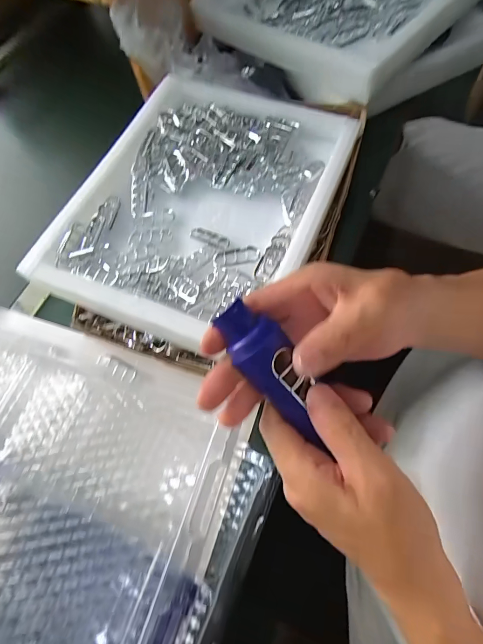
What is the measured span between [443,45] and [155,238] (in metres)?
0.490

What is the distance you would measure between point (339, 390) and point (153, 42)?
542mm

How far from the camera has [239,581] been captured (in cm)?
29.9

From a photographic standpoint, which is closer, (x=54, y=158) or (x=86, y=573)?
(x=86, y=573)

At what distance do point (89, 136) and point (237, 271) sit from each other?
0.526 m

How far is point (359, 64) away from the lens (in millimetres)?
470

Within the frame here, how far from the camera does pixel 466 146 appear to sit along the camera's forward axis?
2.988 ft

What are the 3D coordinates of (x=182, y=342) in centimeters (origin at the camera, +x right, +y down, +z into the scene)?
(-6.1, 2.2, 36.2)

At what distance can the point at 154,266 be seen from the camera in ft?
1.262

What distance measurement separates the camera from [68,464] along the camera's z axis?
12.07 inches

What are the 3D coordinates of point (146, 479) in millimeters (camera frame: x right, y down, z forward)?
(-81, 133, 298)

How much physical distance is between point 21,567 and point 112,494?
0.078 metres

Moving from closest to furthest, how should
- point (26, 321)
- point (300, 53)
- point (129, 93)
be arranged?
1. point (26, 321)
2. point (300, 53)
3. point (129, 93)

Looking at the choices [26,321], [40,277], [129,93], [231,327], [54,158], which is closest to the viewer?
[231,327]

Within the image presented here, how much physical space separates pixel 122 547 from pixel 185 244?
29.6cm

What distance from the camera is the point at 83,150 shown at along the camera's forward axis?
27.92 inches

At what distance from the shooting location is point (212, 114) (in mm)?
461

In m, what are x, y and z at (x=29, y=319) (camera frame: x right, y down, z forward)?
(-0.267, -0.003, 0.443)

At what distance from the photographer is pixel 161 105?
1.567 feet

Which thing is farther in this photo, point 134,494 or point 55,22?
point 55,22

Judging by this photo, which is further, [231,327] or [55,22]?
[55,22]

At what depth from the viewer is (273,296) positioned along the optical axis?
0.232m

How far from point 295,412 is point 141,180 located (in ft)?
1.153
